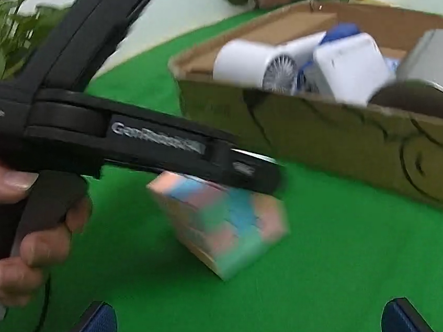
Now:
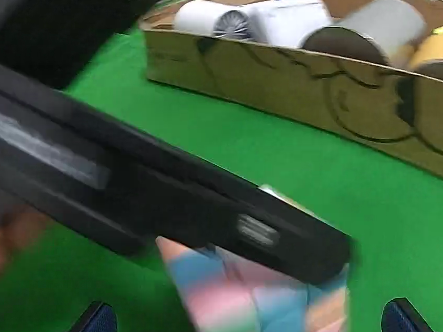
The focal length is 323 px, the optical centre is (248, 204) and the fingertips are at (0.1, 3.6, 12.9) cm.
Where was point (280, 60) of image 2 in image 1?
[349, 119]
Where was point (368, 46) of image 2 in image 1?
out of view
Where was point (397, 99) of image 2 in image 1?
out of view
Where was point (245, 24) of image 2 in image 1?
[295, 70]
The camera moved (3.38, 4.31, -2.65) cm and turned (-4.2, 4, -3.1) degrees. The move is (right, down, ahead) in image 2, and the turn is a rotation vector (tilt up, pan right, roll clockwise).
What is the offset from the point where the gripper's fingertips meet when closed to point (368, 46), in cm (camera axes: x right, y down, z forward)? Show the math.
In image 1: out of view, so can't triangulate
Estimated depth ≈ 20.5 cm
Right of the camera ≈ 8.8 cm
Down from the camera ≈ -11.6 cm
Offset = (right, down, depth) - fingertips = (8.8, -11.6, 20.5) - (0.1, 3.6, 12.9) = (8.7, -15.2, 7.6) cm
Between the fingers? no
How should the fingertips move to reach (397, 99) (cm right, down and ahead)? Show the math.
In image 1: out of view, so can't triangulate
Estimated depth ≈ 20.0 cm
Right of the camera ≈ 10.5 cm
Down from the camera ≈ -7.4 cm
Offset = (right, down, depth) - fingertips = (10.5, -7.4, 20.0) - (0.1, 3.6, 12.9) = (10.4, -11.0, 7.1) cm
Between the fingers? no
